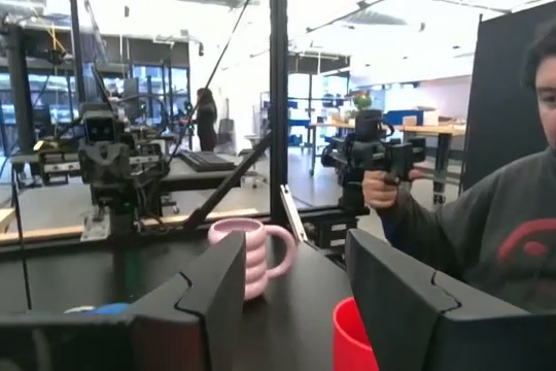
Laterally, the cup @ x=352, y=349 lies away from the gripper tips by 5.7 cm right.
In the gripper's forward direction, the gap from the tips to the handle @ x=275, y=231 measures 36.5 cm.
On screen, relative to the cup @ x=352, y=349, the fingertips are higher.
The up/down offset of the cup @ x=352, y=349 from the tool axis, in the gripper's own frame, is 15.3 cm down.
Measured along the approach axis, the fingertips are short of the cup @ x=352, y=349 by 10.6 cm.
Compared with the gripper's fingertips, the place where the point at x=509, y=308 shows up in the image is lower.
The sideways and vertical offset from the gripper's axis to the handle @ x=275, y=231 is 0.1 cm right and 18.2 cm down.
